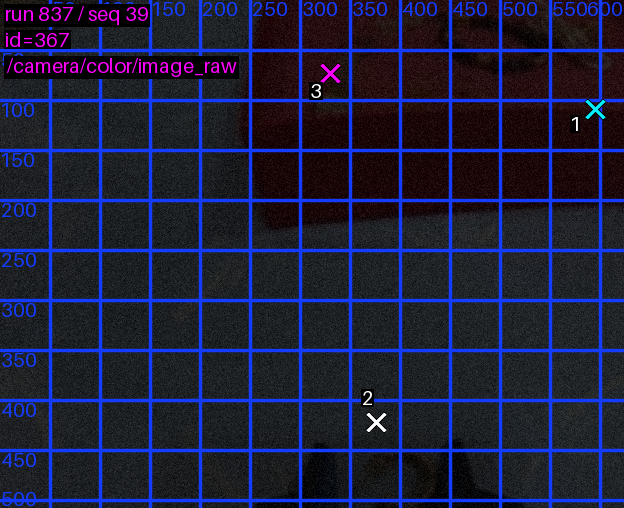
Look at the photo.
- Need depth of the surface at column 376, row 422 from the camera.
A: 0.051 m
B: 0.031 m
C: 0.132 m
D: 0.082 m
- C
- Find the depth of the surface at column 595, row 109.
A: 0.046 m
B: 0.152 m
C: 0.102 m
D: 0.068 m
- B
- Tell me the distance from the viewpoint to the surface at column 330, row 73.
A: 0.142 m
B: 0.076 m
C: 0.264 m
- C
